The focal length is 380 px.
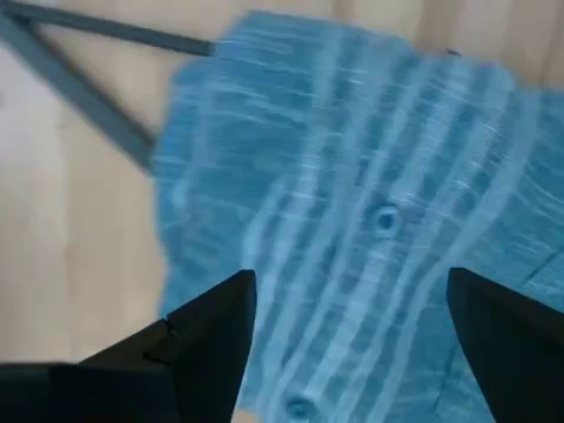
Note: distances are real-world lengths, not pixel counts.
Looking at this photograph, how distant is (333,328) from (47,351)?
32.3cm

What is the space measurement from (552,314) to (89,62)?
11.87 inches

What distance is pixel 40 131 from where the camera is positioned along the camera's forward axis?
302 mm

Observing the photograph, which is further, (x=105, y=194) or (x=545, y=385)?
(x=105, y=194)

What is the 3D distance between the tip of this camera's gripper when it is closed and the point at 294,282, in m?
0.07

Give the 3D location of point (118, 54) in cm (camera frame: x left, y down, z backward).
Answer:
(10.9, -10.6, -26.6)

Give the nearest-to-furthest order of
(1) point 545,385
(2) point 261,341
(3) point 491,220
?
(1) point 545,385 → (3) point 491,220 → (2) point 261,341

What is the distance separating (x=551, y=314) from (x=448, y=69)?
11.9 centimetres

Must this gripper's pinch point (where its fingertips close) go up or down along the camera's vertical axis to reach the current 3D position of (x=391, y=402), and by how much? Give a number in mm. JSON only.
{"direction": "down", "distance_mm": 72}

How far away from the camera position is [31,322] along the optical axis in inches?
14.54

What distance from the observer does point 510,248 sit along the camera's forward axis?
15.8 centimetres

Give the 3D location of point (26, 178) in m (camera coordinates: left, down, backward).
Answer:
(0.203, -0.027, -0.320)

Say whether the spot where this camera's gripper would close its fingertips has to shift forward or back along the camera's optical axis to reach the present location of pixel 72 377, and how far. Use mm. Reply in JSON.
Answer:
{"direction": "back", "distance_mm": 67}

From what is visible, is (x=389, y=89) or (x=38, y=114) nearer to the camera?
(x=389, y=89)

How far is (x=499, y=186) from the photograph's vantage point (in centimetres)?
15.1

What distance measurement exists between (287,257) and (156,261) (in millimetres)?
162

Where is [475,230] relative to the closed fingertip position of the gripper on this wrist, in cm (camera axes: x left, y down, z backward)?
(-6.4, -1.2, -5.0)

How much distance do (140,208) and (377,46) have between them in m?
0.21

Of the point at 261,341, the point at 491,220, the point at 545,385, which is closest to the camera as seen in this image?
the point at 545,385

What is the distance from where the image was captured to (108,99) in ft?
0.90

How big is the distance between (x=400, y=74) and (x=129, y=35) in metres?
0.19

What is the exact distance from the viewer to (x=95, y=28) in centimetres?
26.4

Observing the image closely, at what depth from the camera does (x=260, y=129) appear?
0.19 m

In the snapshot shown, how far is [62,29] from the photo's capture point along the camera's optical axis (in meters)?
0.27

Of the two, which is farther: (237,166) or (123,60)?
(123,60)

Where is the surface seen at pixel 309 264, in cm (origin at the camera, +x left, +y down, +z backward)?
(-1.3, 2.5, -17.7)

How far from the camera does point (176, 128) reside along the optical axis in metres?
0.22
